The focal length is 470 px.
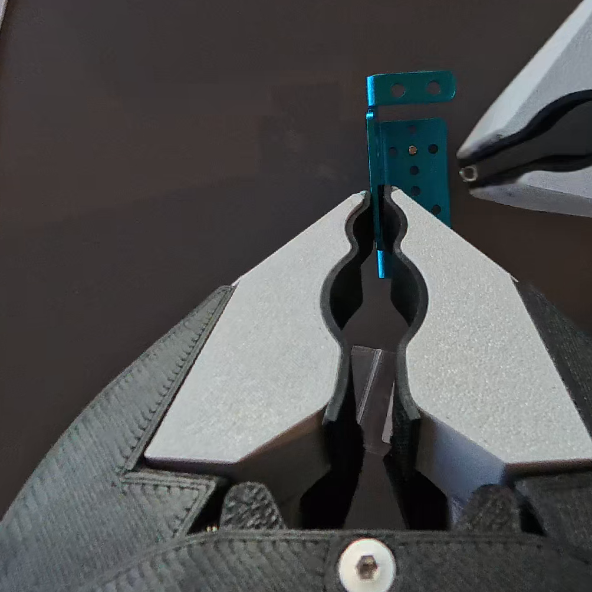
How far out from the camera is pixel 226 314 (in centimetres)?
9.4

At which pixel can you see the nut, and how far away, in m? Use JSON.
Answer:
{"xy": [465, 174], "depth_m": 0.140}

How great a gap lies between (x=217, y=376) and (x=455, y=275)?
0.162ft

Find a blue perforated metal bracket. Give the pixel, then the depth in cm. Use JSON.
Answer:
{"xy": [409, 145], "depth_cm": 15.3}

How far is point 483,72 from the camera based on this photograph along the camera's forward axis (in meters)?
0.15

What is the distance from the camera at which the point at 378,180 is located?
0.13 metres

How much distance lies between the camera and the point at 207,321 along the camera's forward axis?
0.09 meters

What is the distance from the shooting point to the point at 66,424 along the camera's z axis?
220mm

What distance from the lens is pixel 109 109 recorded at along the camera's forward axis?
18.9cm

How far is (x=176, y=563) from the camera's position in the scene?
0.06 metres

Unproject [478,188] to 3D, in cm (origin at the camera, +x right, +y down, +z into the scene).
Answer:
(5.7, -3.4, 13.6)

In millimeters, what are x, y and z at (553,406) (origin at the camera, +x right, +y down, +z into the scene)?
(39, 16, 68)

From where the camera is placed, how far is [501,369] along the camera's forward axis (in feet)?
0.24

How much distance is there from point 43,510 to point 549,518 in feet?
0.21
